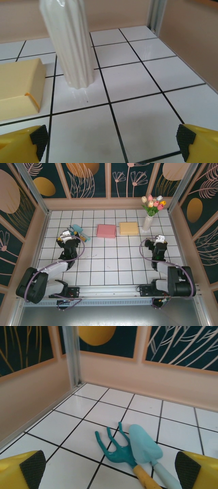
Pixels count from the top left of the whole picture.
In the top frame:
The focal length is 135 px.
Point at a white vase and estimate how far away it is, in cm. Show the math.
Pixel: (70, 44)
Endpoints: (54, 45), (89, 39)
Span in pixels = sqrt((89 - 54)^2 + (45 - 39)^2) = 36 px
True span ≈ 5.5 cm
Distance from the camera = focal length * true span / span in pixels = 135 * 5.5 / 36 = 20.6 cm
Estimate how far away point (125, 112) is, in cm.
22.0
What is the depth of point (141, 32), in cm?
43.3
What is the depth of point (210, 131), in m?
0.075
